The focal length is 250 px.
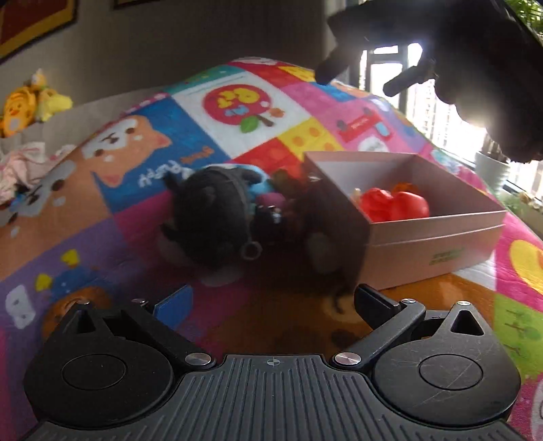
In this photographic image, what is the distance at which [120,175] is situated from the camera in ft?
0.974

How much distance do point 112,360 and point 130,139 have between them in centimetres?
37.2

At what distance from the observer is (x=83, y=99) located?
879mm

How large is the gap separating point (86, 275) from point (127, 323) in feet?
0.634

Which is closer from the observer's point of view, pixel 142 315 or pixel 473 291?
pixel 142 315

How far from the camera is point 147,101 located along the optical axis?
40.2 centimetres

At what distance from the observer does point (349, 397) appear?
46mm

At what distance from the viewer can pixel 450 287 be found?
0.654 feet

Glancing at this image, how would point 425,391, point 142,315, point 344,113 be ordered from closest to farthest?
point 425,391, point 142,315, point 344,113

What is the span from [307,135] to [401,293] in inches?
13.15

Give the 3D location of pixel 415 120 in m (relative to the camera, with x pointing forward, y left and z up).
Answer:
(2.418, -1.664, 1.201)

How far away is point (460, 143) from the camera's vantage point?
197.5 cm

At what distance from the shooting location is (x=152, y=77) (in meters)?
0.967

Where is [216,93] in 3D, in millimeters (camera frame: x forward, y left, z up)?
(444, 108, 257)

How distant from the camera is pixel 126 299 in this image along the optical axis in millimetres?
198

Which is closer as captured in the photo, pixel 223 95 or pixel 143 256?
pixel 143 256

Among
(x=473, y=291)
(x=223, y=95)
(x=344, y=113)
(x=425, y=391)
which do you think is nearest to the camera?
(x=425, y=391)

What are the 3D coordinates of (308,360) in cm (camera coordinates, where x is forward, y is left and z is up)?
(6.2, -1.0, -3.7)

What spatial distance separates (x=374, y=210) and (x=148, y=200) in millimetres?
274

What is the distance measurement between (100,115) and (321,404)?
3.953 ft

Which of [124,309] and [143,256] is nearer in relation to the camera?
[124,309]

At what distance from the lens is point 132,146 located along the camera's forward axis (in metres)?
0.328

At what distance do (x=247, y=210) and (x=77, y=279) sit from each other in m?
0.198
